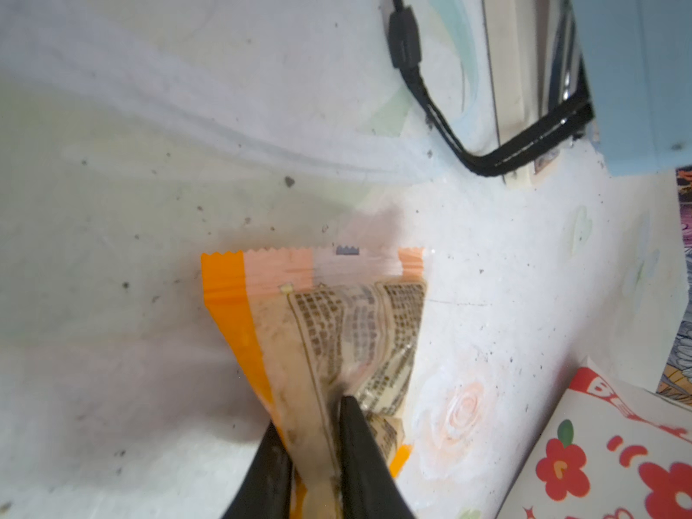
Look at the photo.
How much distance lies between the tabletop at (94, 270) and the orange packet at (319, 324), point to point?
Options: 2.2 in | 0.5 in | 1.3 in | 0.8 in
2.2 in
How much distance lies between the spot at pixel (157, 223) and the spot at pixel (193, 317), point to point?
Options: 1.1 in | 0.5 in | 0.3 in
1.1 in
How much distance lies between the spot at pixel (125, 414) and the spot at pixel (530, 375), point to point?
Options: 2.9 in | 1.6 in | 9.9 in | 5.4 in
9.9 in
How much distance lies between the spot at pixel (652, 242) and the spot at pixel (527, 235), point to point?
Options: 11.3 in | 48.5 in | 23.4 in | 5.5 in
11.3 in
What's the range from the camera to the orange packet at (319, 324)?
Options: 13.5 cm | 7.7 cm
7.7 cm
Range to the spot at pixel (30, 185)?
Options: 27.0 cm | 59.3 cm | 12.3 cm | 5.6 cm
5.6 cm
